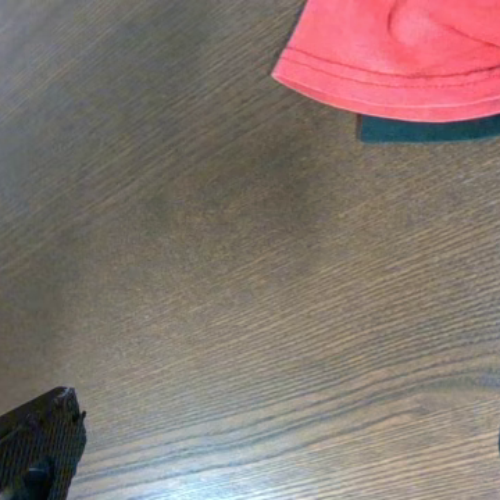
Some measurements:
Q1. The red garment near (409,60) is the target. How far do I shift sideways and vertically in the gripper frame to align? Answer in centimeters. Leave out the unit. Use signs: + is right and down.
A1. [5.4, -6.4]

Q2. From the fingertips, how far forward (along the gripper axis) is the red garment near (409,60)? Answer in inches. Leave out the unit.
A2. 6.2

